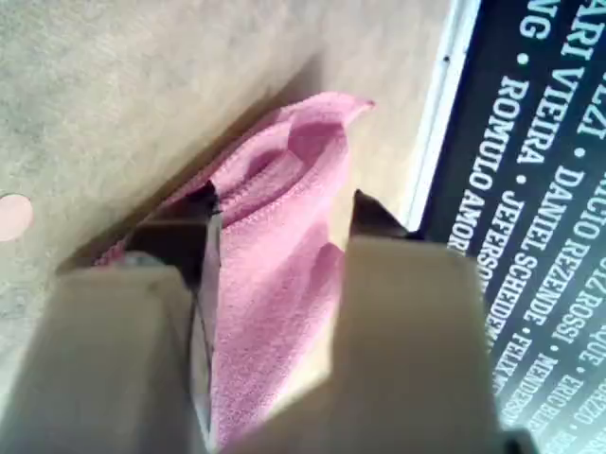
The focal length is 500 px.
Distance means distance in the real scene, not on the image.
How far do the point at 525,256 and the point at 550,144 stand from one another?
167mm

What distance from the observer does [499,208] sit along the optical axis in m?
0.61

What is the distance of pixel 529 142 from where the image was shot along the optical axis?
0.54 meters

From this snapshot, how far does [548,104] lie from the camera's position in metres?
0.51

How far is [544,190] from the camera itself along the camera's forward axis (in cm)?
57.0

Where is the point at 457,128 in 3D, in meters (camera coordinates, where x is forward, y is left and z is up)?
(0.567, -0.198, 0.121)

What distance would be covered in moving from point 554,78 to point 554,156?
9.1 cm

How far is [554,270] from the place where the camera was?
2.066 feet

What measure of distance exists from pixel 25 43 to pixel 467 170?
0.57m

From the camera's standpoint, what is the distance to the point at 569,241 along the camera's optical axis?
1.950 ft

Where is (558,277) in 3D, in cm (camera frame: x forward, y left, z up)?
(63.3, -35.0, -5.5)

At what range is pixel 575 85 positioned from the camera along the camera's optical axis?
1.589 feet

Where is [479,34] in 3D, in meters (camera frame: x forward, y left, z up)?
(0.480, -0.189, 0.194)

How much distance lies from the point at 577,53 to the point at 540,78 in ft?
0.12

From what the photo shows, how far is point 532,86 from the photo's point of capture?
50.1 cm

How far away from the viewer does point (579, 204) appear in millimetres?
560
